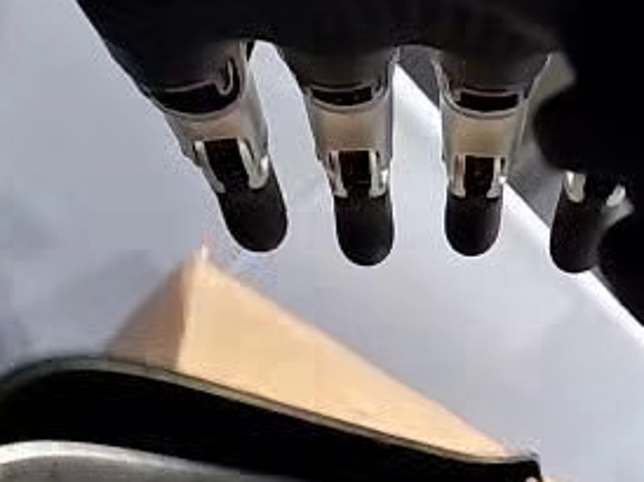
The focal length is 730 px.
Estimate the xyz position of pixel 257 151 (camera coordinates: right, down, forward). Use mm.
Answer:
(-13, -17, 160)

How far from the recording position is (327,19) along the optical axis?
0.091m

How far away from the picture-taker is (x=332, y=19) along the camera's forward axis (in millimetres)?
91

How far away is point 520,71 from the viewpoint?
139mm

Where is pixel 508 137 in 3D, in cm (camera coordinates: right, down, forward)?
(4.1, -2.2, 16.7)

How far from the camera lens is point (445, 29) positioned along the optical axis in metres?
0.089

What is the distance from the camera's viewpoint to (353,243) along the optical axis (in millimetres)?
187

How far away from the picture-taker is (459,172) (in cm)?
17.6

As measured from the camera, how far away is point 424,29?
0.089 m

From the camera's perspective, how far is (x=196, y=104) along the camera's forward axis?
0.139 metres

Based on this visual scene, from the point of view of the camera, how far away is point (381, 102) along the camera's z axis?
0.164 m

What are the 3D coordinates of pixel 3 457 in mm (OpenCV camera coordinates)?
(-61, 42, 144)
